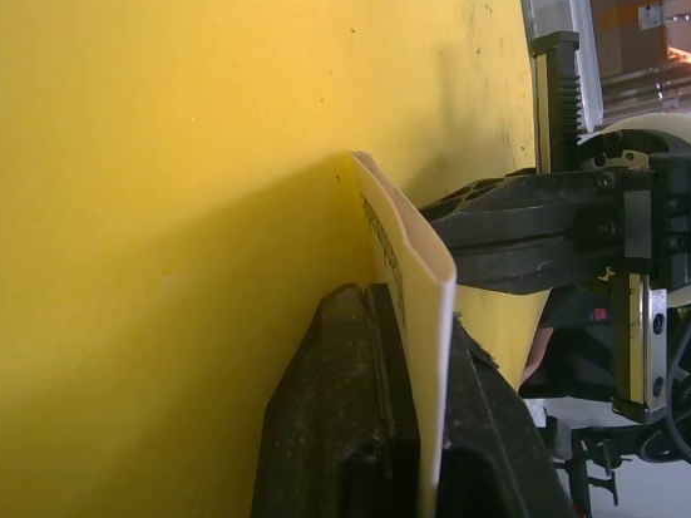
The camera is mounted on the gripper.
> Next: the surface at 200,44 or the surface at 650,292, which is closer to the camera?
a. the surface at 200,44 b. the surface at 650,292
a. the surface at 200,44
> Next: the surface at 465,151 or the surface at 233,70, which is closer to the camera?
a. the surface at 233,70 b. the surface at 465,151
a. the surface at 233,70
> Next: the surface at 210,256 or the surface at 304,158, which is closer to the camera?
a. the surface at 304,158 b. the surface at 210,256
b. the surface at 210,256
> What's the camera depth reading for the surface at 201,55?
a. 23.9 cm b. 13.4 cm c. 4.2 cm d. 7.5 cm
d. 7.5 cm
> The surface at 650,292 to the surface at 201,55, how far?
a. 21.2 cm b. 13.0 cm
b. 13.0 cm
